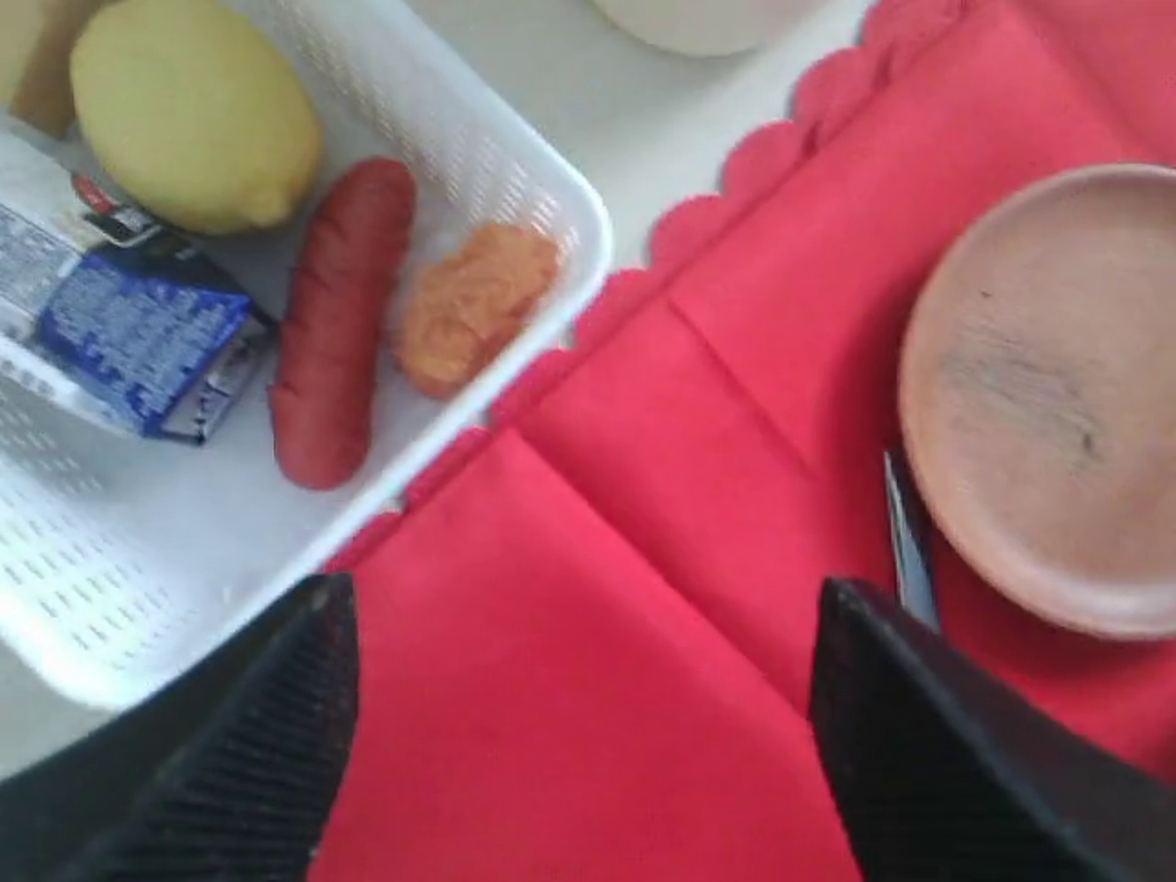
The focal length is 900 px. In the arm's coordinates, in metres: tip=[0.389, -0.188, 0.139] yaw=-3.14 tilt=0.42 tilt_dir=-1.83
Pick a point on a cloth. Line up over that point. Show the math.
Cloth: pixel (583, 596)
Spot straight below the gripper: (532, 531)
Offset right in the picture ≈ 0.015 m
Offset up in the picture ≈ -0.020 m
Picture right, in the arm's axes = (cos(yaw), sin(yaw)) = (cos(-3.14), sin(-3.14)) = (-1.000, -0.002)
Picture up, in the arm's axes = (-sin(yaw), cos(yaw)) = (0.002, -1.000)
Move = offset right · picture right + offset up · picture up = 0.015 · (-1.000, -0.002) + (-0.020) · (0.002, -1.000) = (-0.015, 0.020) m
New position = tip + move = (0.389, -0.188) + (-0.015, 0.020) = (0.374, -0.168) m
Length of the move = √((-0.015)² + 0.020²) = 0.025 m
Already lined up (within 0.02 m)? 0.025 ≥ 0.02, so no
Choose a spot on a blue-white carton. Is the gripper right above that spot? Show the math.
Blue-white carton: pixel (138, 322)
Spot straight below the gripper: (532, 531)
Offset right in the picture ≈ -0.097 m
Offset up in the picture ≈ 0.054 m
Picture right, in the arm's axes = (cos(yaw), sin(yaw)) = (cos(-3.14), sin(-3.14)) = (-1.000, -0.002)
Picture up, in the arm's axes = (-sin(yaw), cos(yaw)) = (0.002, -1.000)
Move = offset right · picture right + offset up · picture up = -0.097 · (-1.000, -0.002) + 0.054 · (0.002, -1.000) = (0.097, -0.054) m
New position = tip + move = (0.389, -0.188) + (0.097, -0.054) = (0.486, -0.242) m
Length of the move = √(0.097² + (-0.054)²) = 0.111 m
Lined up (within 0.02 m)? 0.111 ≥ 0.02, so no
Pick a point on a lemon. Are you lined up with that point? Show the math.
Lemon: pixel (193, 111)
Spot straight below the gripper: (532, 531)
Offset right in the picture ≈ -0.086 m
Offset up in the picture ≈ 0.106 m
Picture right, in the arm's axes = (cos(yaw), sin(yaw)) = (cos(-3.14), sin(-3.14)) = (-1.000, -0.002)
Picture up, in the arm's axes = (-sin(yaw), cos(yaw)) = (0.002, -1.000)
Move = offset right · picture right + offset up · picture up = -0.086 · (-1.000, -0.002) + 0.106 · (0.002, -1.000) = (0.086, -0.106) m
New position = tip + move = (0.389, -0.188) + (0.086, -0.106) = (0.475, -0.294) m
Length of the move = √(0.086² + (-0.106)²) = 0.136 m
Lined up (within 0.02 m)? 0.136 ≥ 0.02, so no
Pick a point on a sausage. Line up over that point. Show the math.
Sausage: pixel (340, 322)
Spot straight below the gripper: (532, 531)
Offset right in the picture ≈ -0.053 m
Offset up in the picture ≈ 0.058 m
Picture right, in the arm's axes = (cos(yaw), sin(yaw)) = (cos(-3.14), sin(-3.14)) = (-1.000, -0.002)
Picture up, in the arm's axes = (-sin(yaw), cos(yaw)) = (0.002, -1.000)
Move = offset right · picture right + offset up · picture up = -0.053 · (-1.000, -0.002) + 0.058 · (0.002, -1.000) = (0.053, -0.058) m
New position = tip + move = (0.389, -0.188) + (0.053, -0.058) = (0.442, -0.246) m
Length of the move = √(0.053² + (-0.058)²) = 0.079 m
Already lined up (within 0.02 m)? 0.079 ≥ 0.02, so no
